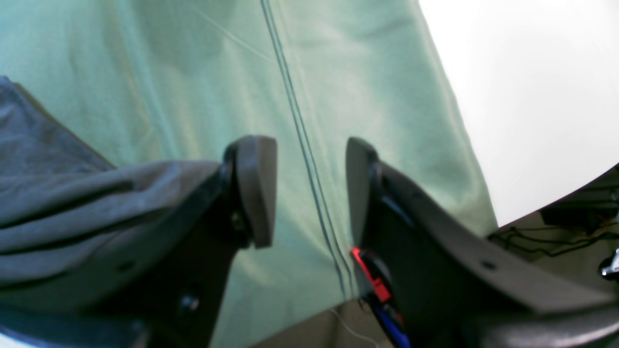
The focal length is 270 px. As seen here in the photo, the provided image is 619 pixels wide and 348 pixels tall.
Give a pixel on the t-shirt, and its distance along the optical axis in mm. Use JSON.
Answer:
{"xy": [63, 213], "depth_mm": 200}

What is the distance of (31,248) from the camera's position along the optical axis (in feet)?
0.63

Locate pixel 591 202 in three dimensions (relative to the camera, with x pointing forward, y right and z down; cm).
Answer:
(57.9, 62.6, 6.3)

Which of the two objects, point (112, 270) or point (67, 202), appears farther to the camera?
point (67, 202)

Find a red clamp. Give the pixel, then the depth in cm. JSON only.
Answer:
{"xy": [372, 275], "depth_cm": 23.8}

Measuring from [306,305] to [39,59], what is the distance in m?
0.31

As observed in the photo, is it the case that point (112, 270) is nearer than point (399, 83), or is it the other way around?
point (112, 270)

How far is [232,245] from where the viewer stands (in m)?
0.09

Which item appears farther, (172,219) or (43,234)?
(43,234)

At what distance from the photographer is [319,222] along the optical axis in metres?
0.24

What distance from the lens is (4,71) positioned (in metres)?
0.21

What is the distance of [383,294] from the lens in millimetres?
239

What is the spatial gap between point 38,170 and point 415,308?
0.28 m

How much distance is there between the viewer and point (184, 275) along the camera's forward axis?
0.07 metres

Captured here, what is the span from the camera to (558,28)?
1.125ft

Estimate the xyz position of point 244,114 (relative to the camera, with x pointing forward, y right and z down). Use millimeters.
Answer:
(247, -61, -56)

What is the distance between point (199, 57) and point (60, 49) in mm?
114

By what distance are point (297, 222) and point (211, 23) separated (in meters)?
0.21

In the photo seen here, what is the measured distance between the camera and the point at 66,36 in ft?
0.75
